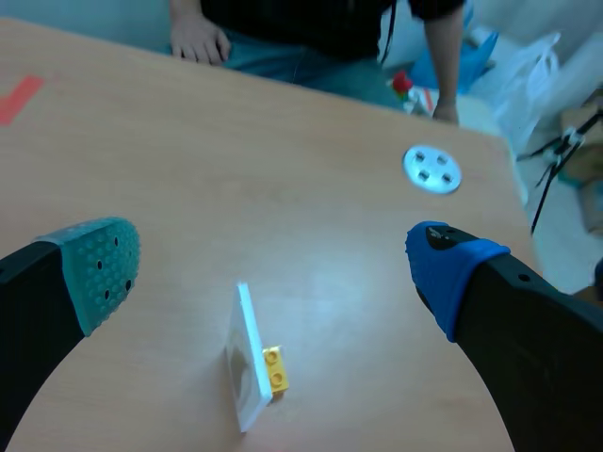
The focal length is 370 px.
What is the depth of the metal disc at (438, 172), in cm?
44.6
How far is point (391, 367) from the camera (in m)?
0.313
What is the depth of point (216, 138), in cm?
41.3
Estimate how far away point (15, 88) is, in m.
0.393
